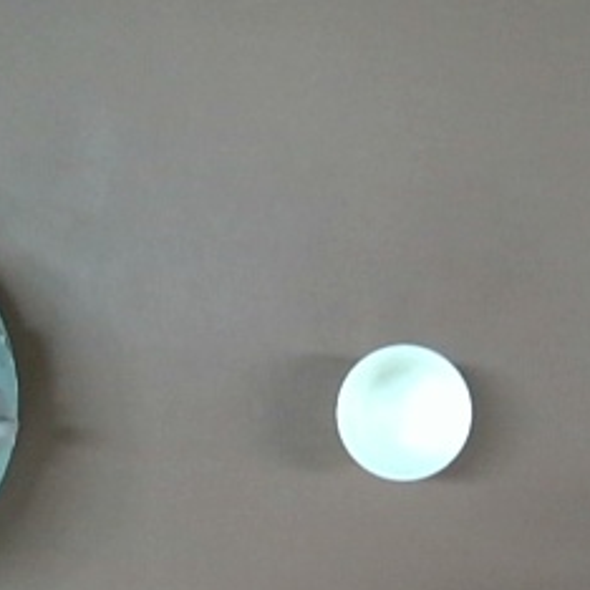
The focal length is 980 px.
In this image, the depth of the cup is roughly 58 cm.
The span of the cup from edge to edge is 8 cm.
